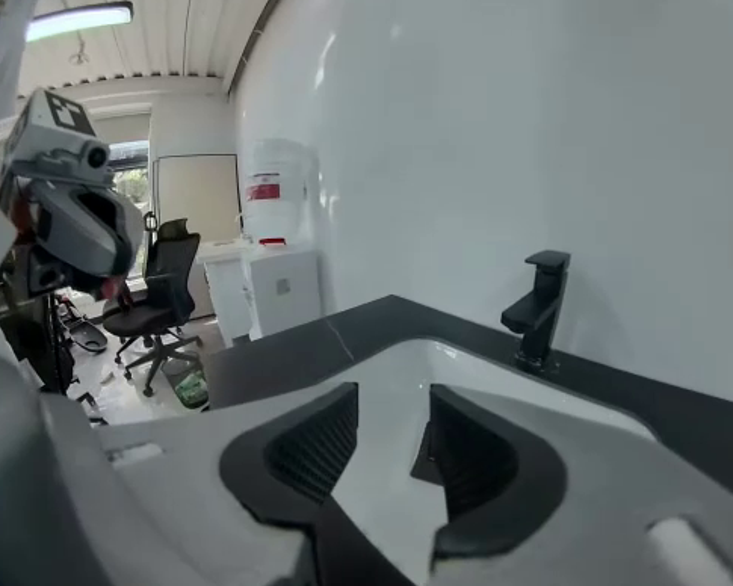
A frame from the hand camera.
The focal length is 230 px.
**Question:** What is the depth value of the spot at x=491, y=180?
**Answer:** about 35.4 centimeters

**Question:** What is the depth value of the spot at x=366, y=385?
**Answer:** about 37.9 centimeters

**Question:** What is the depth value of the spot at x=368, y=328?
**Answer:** about 47.9 centimeters

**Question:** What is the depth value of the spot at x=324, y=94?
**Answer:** about 69.5 centimeters

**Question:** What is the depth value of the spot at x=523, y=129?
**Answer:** about 27.7 centimeters

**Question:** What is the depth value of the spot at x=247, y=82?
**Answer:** about 164.4 centimeters

